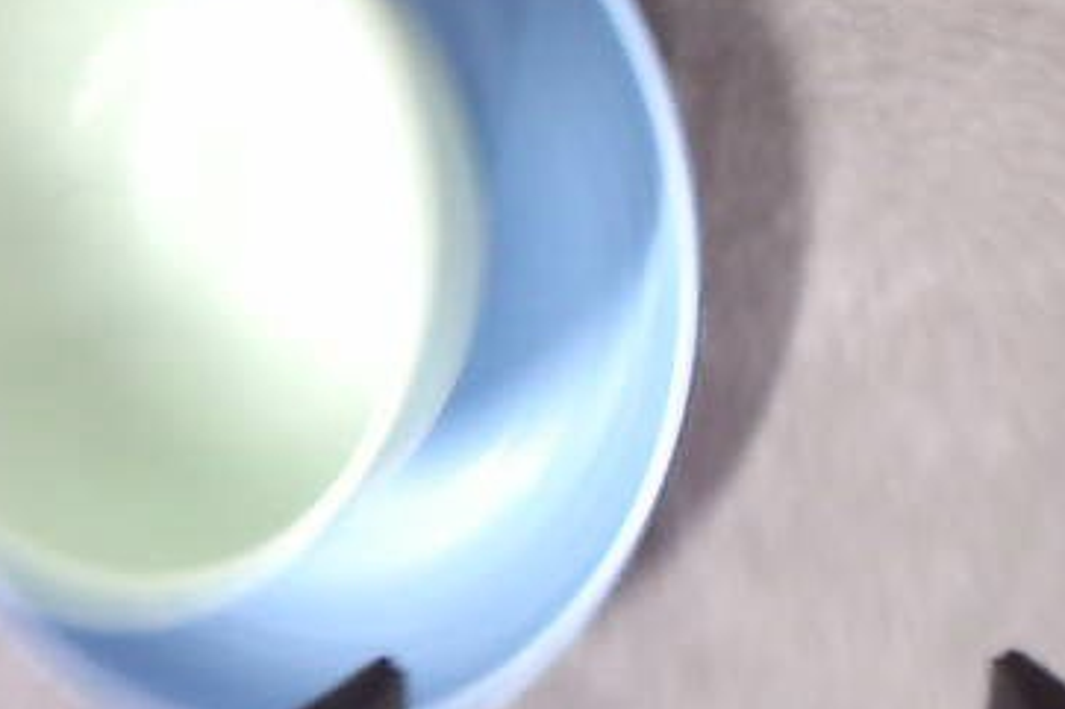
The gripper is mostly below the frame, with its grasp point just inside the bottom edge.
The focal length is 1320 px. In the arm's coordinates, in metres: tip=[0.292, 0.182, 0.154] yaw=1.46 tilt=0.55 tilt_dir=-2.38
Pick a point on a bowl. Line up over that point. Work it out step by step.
Bowl: at (125, 195)
Going straight down, the gripper lands at: (989, 535)
Error right in the picture ≈ -0.177 m
Error up in the picture ≈ 0.062 m
Picture right, in the arm's axes = (cos(yaw), sin(yaw)) = (cos(1.46), sin(1.46)) = (0.111, 0.994)
Picture up, in the arm's axes = (-sin(yaw), cos(yaw)) = (-0.994, 0.111)
Move = error right · picture right + error up · picture up = -0.177 · (0.111, 0.994) + 0.062 · (-0.994, 0.111) = (-0.081, -0.169) m
Goal = tip + move = (0.292, 0.182) + (-0.081, -0.169) = (0.211, 0.013) m
Distance to move = √((-0.081)² + (-0.169)²) = 0.187 m
Already lined up (within 0.02 m)? 0.187 ≥ 0.02, so no
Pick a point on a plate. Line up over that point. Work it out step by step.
Plate: at (583, 357)
Going straight down, the gripper lands at: (989, 535)
Error right in the picture ≈ -0.076 m
Error up in the picture ≈ 0.030 m
Picture right, in the arm's axes = (cos(yaw), sin(yaw)) = (cos(1.46), sin(1.46)) = (0.111, 0.994)
Picture up, in the arm's axes = (-sin(yaw), cos(yaw)) = (-0.994, 0.111)
Move = error right · picture right + error up · picture up = -0.076 · (0.111, 0.994) + 0.030 · (-0.994, 0.111) = (-0.038, -0.072) m
Goal = tip + move = (0.292, 0.182) + (-0.038, -0.072) = (0.254, 0.110) m
Distance to move = √((-0.038)² + (-0.072)²) = 0.081 m
Already lined up (within 0.02 m)? 0.081 ≥ 0.02, so no
